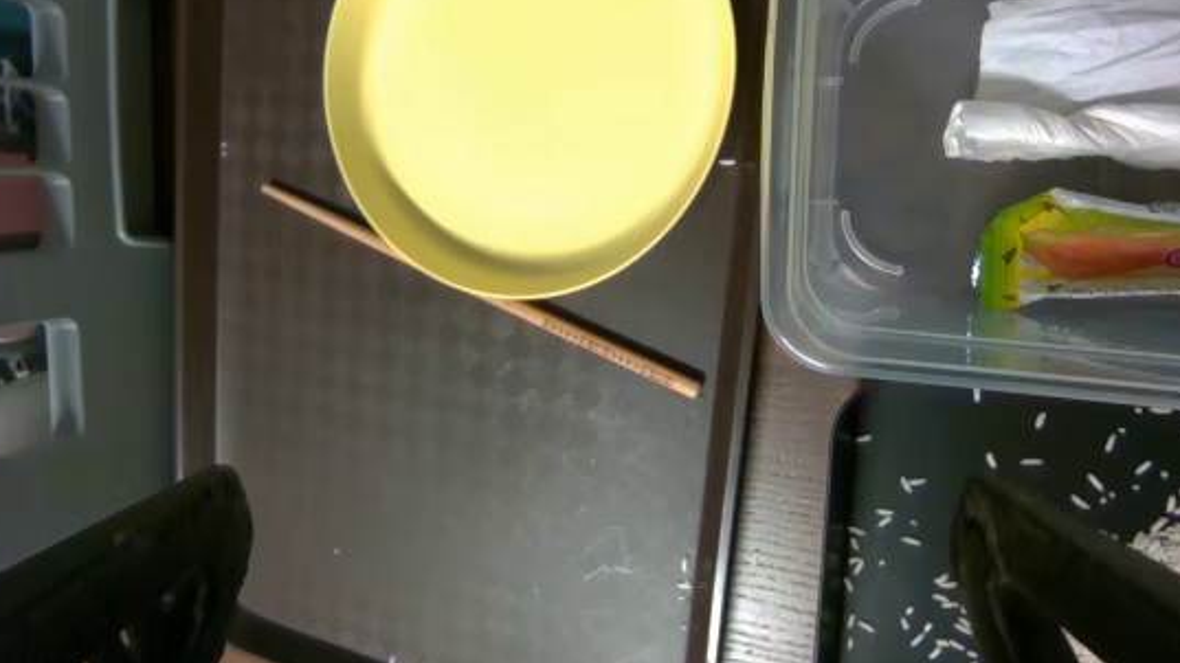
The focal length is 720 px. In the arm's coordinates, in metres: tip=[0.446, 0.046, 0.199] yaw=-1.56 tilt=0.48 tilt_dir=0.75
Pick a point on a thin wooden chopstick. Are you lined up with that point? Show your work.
Thin wooden chopstick: at (614, 352)
Where the gripper would land: (760, 321)
Offset right in the image ~ -0.062 m
Offset up in the image ~ -0.017 m
Image right, in the arm's axes = (cos(yaw), sin(yaw)) = (cos(-1.56), sin(-1.56)) = (0.011, -1.000)
Image up, in the arm's axes = (-sin(yaw), cos(yaw)) = (1.000, 0.011)
Move = offset right * image right + offset up * image up = -0.062 * (0.011, -1.000) + (-0.017) * (1.000, 0.011) = (-0.018, 0.062) m
Goal = tip + move = (0.446, 0.046) + (-0.018, 0.062) = (0.428, 0.108) m
Length of the move = sqrt((-0.018)**2 + 0.062**2) = 0.065 m
Lined up (within 0.02 m)? 0.065 >= 0.02, so no
